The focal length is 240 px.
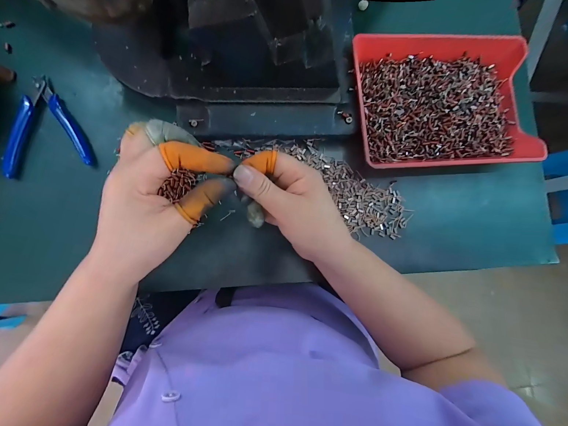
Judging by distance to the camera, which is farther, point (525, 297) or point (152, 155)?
point (525, 297)

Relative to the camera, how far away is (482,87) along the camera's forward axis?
337mm

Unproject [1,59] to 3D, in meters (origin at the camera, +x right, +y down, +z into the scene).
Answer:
(-0.327, -0.177, 0.281)

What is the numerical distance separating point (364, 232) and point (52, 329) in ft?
1.040

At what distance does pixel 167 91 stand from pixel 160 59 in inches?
1.53

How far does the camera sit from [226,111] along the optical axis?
0.284 metres

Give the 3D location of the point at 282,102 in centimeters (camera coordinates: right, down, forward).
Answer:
(-0.2, -13.0, 28.6)

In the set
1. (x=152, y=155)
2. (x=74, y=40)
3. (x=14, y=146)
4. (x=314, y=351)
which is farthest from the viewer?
(x=74, y=40)

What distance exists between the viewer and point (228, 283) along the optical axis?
0.294m

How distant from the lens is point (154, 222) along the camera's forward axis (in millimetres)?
178

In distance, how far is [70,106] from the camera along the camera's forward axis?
0.944 ft

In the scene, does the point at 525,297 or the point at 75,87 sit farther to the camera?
the point at 525,297

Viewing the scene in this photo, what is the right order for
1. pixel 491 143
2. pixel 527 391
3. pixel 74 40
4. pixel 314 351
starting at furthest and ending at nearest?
pixel 527 391
pixel 491 143
pixel 74 40
pixel 314 351

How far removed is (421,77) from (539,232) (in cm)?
26.7

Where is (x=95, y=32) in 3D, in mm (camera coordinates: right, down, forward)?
(-227, -218, 293)

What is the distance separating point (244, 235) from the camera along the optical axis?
298 millimetres

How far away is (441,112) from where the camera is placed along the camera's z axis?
12.43 inches

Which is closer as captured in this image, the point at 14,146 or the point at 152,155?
the point at 152,155

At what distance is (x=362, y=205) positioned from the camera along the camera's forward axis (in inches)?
12.43

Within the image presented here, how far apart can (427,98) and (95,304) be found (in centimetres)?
42.0

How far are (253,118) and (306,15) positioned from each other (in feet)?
0.365

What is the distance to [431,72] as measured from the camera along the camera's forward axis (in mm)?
328

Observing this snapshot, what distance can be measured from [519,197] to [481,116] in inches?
4.97
